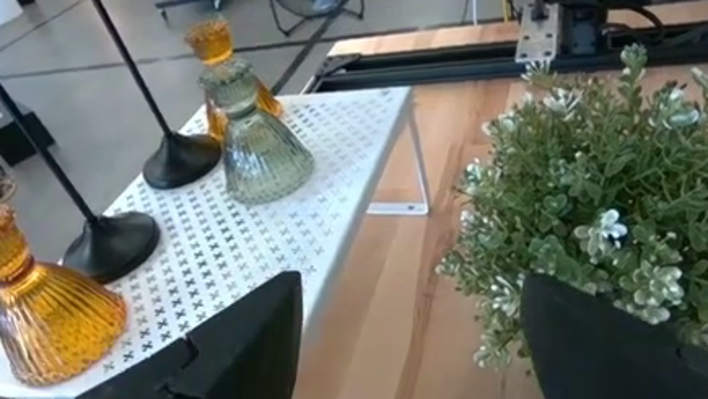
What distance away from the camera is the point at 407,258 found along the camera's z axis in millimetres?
500

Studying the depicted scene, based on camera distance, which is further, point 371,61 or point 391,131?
point 371,61

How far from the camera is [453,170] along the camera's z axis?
586 mm

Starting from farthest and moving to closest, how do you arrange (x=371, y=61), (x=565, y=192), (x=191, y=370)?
1. (x=371, y=61)
2. (x=565, y=192)
3. (x=191, y=370)

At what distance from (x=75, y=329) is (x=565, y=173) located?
0.931 ft

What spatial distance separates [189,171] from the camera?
431 millimetres

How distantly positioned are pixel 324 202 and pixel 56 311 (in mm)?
174

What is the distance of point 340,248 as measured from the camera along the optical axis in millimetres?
331

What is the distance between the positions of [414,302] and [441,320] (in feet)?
0.10

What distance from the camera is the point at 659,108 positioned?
0.26 m

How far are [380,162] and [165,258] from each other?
16.7cm

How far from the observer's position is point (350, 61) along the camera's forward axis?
0.82 meters

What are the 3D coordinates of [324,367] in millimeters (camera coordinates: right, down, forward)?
(-24, 136, 428)

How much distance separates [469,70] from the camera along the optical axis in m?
0.72

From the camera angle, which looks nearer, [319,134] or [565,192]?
[565,192]

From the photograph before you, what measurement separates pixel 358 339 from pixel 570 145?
24.1 cm

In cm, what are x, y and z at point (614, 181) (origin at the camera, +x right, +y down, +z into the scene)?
(13.4, -0.9, 26.7)

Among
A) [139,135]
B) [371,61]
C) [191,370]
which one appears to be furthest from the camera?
[139,135]

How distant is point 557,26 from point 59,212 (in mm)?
2480

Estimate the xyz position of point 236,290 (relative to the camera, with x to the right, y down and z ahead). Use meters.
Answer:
(-0.071, 0.055, 0.321)

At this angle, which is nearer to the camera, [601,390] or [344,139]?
[601,390]

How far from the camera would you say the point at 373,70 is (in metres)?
0.78

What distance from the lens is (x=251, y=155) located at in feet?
1.24
